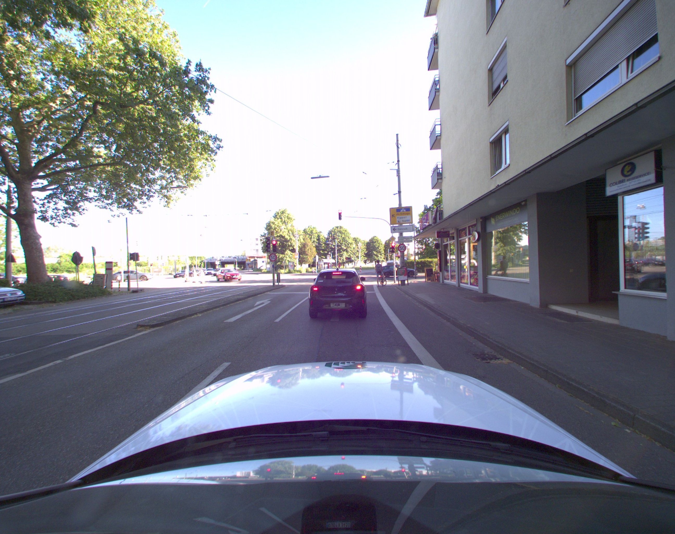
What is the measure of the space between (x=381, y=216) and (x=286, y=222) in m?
44.1

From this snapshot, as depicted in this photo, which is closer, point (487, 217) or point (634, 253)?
point (634, 253)

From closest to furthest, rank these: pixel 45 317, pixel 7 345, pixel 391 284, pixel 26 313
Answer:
1. pixel 7 345
2. pixel 45 317
3. pixel 26 313
4. pixel 391 284

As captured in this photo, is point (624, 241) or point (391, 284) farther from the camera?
point (391, 284)

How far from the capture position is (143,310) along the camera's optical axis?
926 centimetres

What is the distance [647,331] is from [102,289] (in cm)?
2357

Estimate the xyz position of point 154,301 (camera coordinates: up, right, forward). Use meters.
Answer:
(-1.68, -9.02, 12.13)

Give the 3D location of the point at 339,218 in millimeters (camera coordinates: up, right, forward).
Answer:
(3839, -243, 20751)

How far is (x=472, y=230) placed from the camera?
11.7 metres

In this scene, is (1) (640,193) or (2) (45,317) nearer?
(1) (640,193)

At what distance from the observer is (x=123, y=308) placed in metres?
9.88

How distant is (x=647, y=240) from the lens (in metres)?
4.44

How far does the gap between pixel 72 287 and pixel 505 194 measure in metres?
21.7

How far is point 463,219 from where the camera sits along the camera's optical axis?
1114 centimetres

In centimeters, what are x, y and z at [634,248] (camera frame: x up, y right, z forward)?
(31, 541, 467)

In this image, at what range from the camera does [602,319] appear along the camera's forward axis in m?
5.36

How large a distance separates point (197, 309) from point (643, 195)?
1155 cm

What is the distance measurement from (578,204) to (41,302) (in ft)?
74.5

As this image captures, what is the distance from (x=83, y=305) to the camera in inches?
476

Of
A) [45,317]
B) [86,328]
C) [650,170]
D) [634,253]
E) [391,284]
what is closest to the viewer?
[650,170]

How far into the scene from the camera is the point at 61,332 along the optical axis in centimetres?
615

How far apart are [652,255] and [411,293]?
8121mm

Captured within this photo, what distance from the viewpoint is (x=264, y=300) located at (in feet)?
37.4
